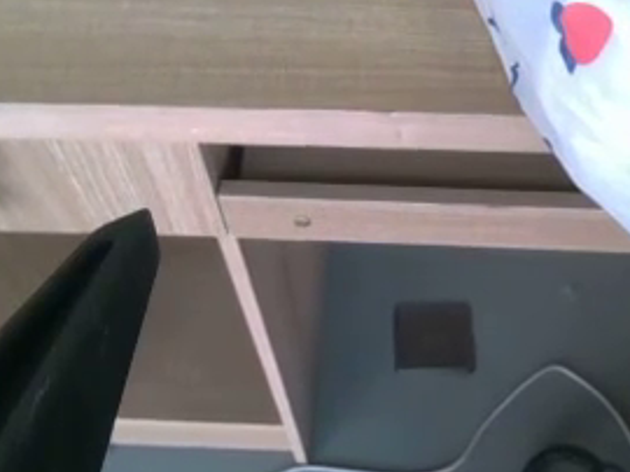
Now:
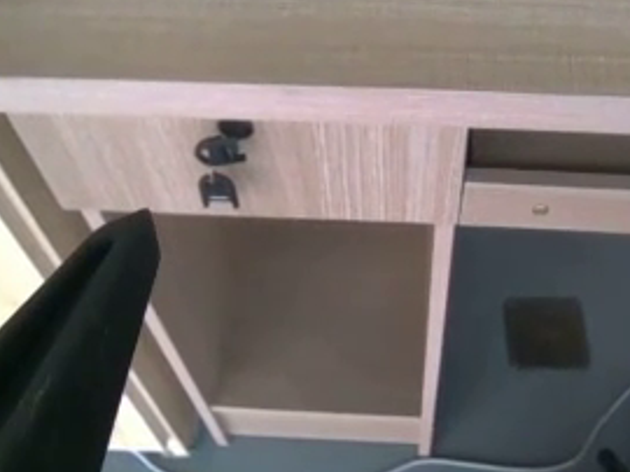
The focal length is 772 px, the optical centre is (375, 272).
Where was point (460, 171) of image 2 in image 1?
[209, 185]
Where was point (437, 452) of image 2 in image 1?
[314, 459]
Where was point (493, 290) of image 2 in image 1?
[380, 296]
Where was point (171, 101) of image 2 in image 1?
out of view
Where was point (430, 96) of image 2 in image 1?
[133, 112]
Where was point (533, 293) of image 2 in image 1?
[423, 298]
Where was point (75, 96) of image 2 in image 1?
out of view
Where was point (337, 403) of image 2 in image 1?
[203, 411]
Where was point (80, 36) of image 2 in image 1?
out of view
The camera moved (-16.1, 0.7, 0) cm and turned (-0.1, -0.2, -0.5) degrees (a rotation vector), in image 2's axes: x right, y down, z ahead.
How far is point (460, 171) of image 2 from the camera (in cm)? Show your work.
Match in image 1: (209, 185)
Lens distortion: small
With the camera's turn undone = (209, 185) rotated by (0.1, 0.2, 0.5) degrees = (213, 182)
Disparity in x = 213 - 460 = -247 px
Pixels from centre = 213 - 375 = -162 px
Depth = (focal length × move right - pixels from centre × move ahead) / disparity = (772 × (-16.1) - (-162) × 0) / (-247) = (-12429.2 - 0) / (-247) = -12429.2 / (-247) = 50.3 cm
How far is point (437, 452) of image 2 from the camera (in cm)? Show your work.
Match in image 1: (314, 459)
Lens distortion: small
With the camera's turn undone = (314, 459) rotated by (0.1, 0.2, 0.5) degrees = (315, 457)
Disparity in x = 315 - 437 = -122 px
Pixels from centre = 315 - 375 = -60 px
Depth = (focal length × move right - pixels from centre × move ahead) / disparity = (772 × (-16.1) - (-60) × 0) / (-122) = (-12429.2 - 0) / (-122) = -12429.2 / (-122) = 101.9 cm
